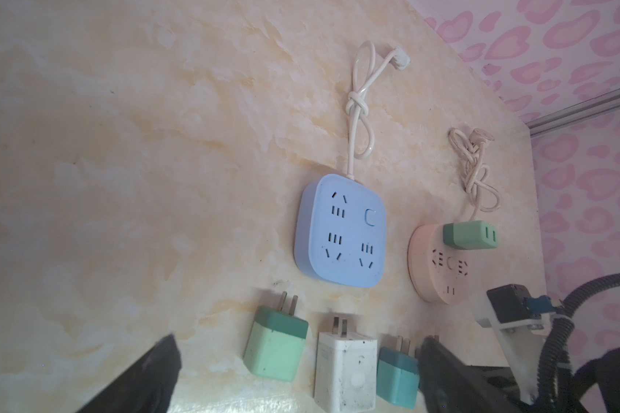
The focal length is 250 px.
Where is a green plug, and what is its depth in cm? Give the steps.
Location: (474, 235)
Opposite edges: (470, 221), (471, 249)
Size in pixels = √((471 − 470)² + (249 − 221)²) = 28 px
Physical size ≈ 3.2 cm
Depth = focal length × physical size / size in pixels = 250 × 3.2 / 28 = 28.6 cm
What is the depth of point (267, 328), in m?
0.191
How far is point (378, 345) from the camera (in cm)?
28.0
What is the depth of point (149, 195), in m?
0.186
